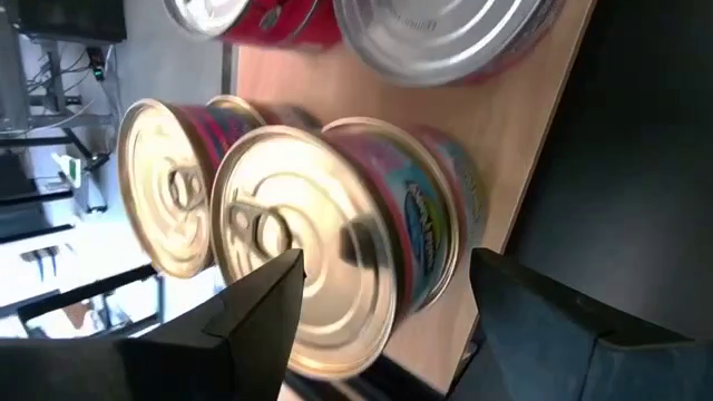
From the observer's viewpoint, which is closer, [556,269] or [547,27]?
[547,27]

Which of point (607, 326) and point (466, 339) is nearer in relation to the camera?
point (607, 326)

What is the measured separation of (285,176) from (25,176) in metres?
3.991

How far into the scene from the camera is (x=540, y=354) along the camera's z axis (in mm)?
73

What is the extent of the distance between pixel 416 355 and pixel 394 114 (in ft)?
0.450

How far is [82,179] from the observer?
2.846m

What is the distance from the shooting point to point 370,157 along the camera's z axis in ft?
0.394

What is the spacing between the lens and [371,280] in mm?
112

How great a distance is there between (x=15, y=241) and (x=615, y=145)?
14.142ft

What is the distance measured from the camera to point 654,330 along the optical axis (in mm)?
62

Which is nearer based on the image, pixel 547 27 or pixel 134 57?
pixel 547 27

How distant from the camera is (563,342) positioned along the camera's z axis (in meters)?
0.066

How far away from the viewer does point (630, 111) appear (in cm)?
16.0

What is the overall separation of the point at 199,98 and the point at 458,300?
1.970 metres

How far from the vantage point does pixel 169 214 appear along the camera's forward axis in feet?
0.568

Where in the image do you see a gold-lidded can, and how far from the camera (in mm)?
[333,251], 117 mm

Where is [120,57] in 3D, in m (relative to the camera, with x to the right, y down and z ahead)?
(-1.515, -0.931, 2.268)

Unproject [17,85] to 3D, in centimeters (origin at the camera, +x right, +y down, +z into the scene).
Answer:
(-207.1, -71.8, 216.5)
